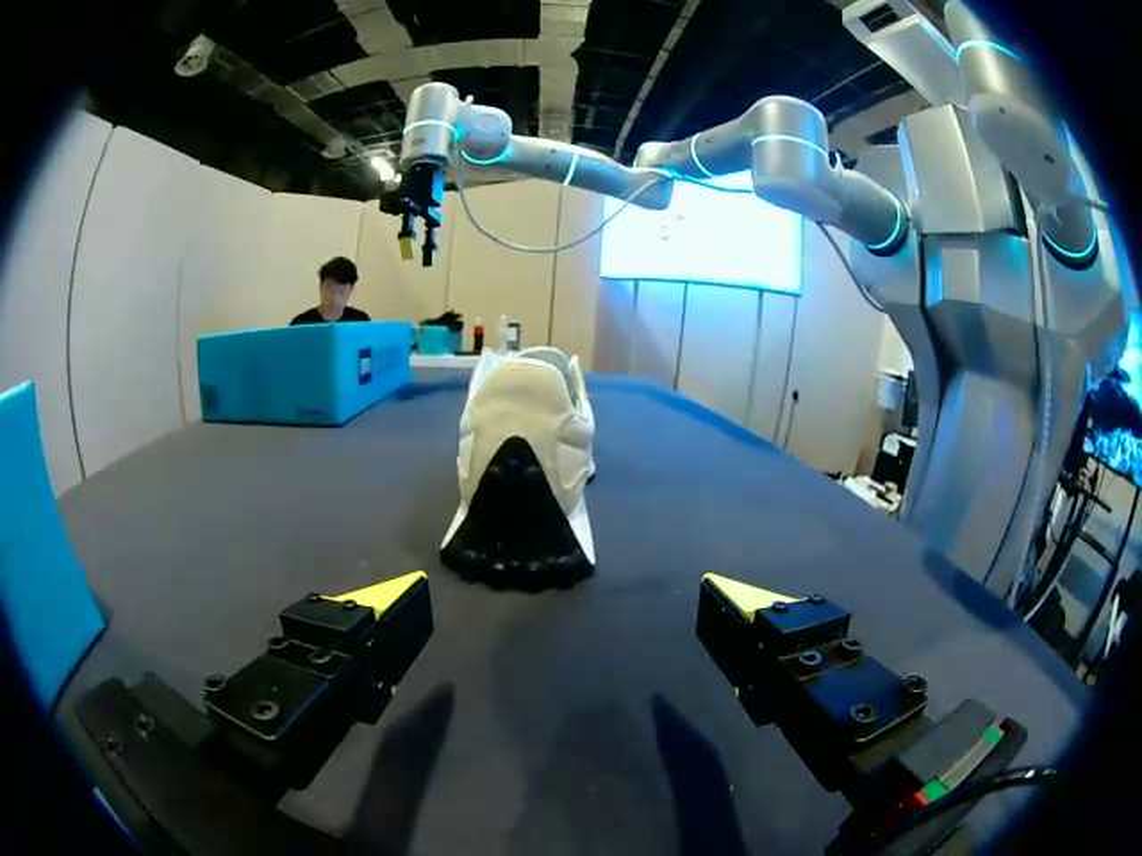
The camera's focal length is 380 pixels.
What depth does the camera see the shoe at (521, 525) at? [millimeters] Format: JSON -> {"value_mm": 191}
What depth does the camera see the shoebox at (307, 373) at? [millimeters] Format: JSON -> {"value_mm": 416}
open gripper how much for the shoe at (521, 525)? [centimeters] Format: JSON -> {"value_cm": 7.4}
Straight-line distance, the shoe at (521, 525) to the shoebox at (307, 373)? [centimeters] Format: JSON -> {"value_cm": 41.7}
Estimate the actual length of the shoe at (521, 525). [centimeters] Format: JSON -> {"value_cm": 12.4}
